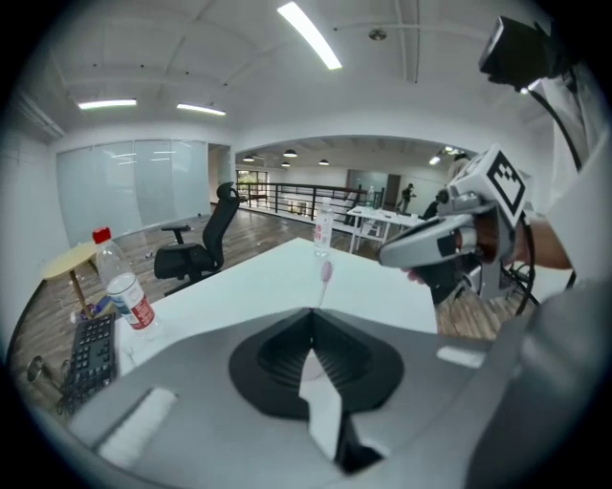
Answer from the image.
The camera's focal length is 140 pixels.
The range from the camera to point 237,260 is 1.82 metres.
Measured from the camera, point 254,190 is 4.39 metres away.
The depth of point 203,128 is 3.02 metres.
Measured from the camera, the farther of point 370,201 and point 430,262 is point 370,201.
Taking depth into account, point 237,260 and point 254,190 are 3.28 metres apart.
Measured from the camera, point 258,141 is 3.58 metres away.
